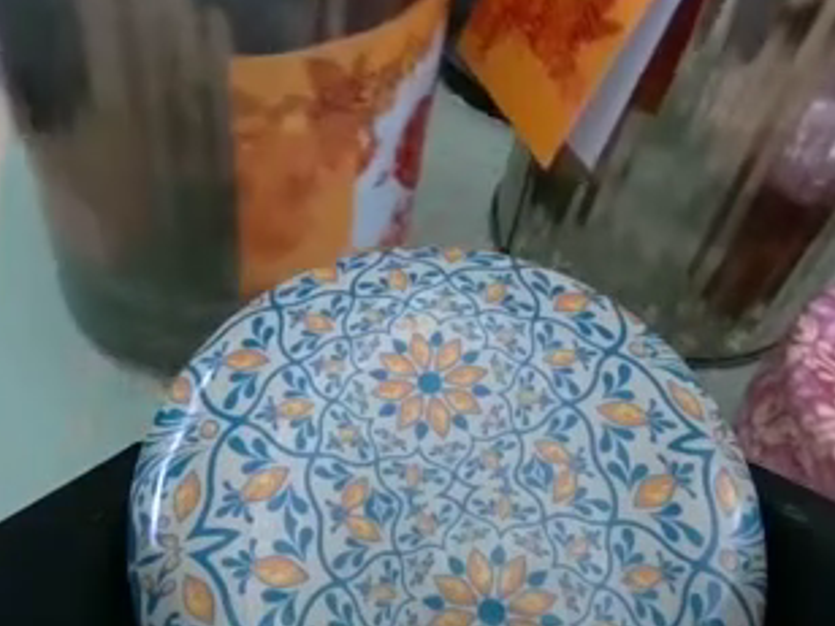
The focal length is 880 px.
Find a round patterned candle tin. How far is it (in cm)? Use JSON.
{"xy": [448, 527], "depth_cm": 8.3}
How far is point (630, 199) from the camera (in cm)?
16.0
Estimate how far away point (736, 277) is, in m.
0.166
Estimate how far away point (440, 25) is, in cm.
13.7
